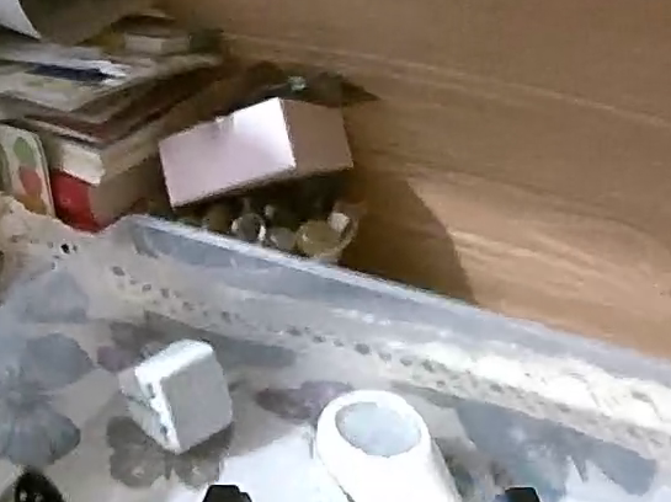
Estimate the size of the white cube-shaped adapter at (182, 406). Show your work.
Real size ≈ 4.2 cm
Edges: (157, 351), (201, 446)
Apparent size = √((201 - 157)² + (446 - 351)²) = 105 px
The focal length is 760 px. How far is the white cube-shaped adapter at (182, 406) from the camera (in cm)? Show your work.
Distance = focal length × real size / apparent size = 760 × 4.2 / 105 = 30.4 cm
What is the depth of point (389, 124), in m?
0.386
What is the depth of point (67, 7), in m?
0.353
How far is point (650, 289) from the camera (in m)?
0.373
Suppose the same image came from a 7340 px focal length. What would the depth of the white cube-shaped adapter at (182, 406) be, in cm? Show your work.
Distance = focal length × real size / apparent size = 7340 × 4.2 / 105 = 293.6 cm
